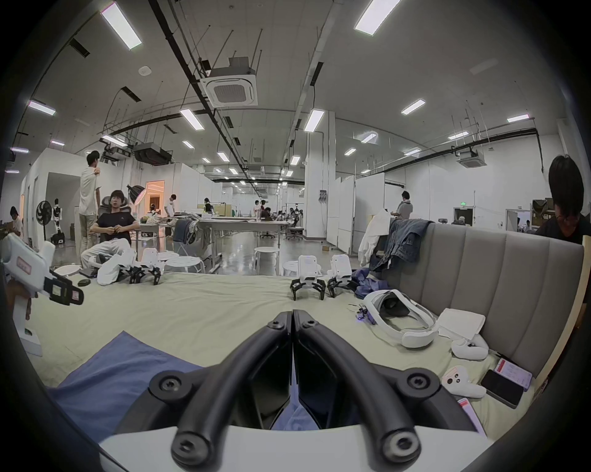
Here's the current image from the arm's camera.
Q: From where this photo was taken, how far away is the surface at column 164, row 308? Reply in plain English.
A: That's 51 cm.
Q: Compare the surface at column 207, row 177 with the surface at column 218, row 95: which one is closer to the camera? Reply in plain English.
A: The surface at column 218, row 95 is nearer the lens.
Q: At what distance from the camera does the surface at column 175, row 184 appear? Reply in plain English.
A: 568 cm from the camera.
